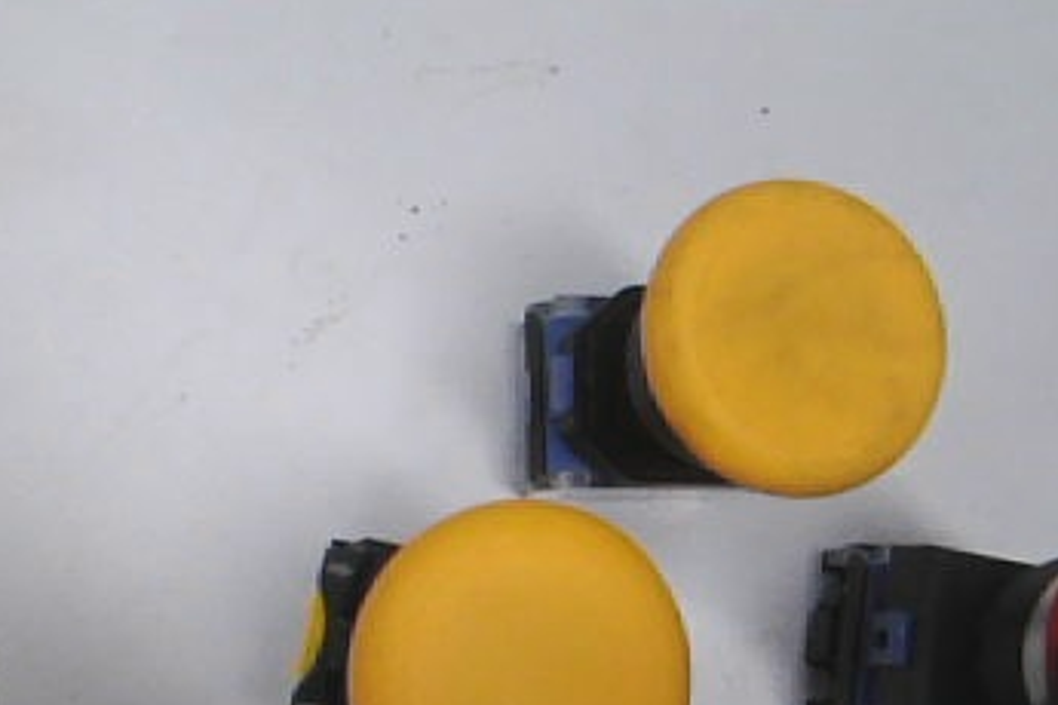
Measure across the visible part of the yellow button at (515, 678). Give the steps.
Physical size ≈ 3.8 cm
Endpoints: (351, 678), (688, 678)
Size in the image = 688 - 351 = 337 px
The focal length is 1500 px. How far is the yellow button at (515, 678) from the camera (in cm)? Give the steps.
Distance = focal length * physical size / size in the image = 1500 * 3.8 / 337 = 16.9 cm
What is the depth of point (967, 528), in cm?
26.4
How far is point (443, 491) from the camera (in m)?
0.242
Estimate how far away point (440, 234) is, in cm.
24.8
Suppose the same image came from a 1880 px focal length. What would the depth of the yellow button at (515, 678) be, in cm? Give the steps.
Distance = focal length * physical size / size in the image = 1880 * 3.8 / 337 = 21.2 cm
